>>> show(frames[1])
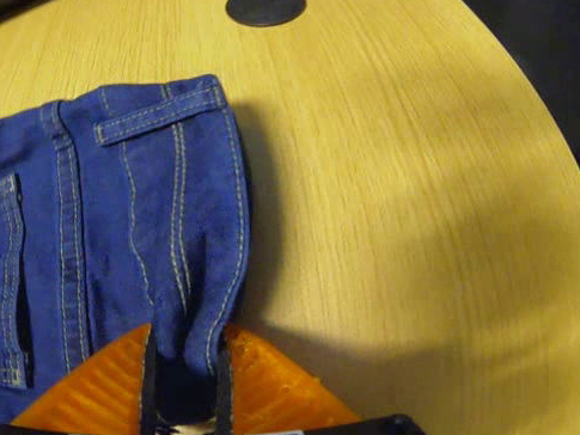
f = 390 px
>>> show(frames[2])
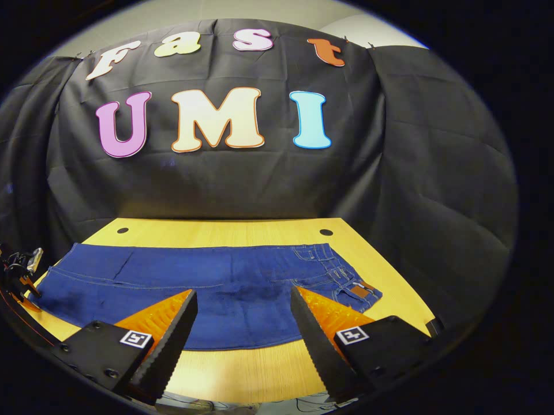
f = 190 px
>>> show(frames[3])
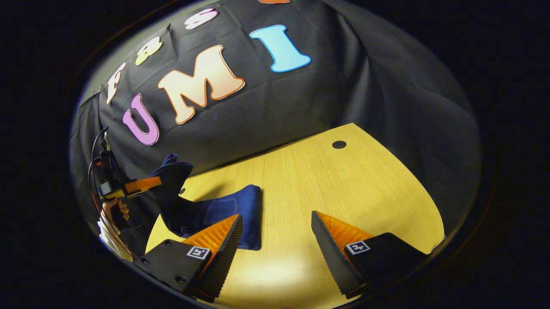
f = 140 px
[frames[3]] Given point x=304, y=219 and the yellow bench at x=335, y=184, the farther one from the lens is the yellow bench at x=335, y=184.
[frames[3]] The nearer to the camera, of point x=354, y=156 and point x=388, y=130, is point x=354, y=156.
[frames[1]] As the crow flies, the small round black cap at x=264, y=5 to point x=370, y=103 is 0.11 meters.
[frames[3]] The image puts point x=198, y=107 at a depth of 0.51 meters.
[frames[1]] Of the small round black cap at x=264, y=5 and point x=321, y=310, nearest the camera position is point x=321, y=310.
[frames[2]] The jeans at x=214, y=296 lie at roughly 0.33 meters from the camera.
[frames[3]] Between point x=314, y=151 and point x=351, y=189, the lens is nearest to point x=351, y=189.
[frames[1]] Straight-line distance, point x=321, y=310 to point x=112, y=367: 0.08 meters.
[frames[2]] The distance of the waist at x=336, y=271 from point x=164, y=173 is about 0.67 meters.
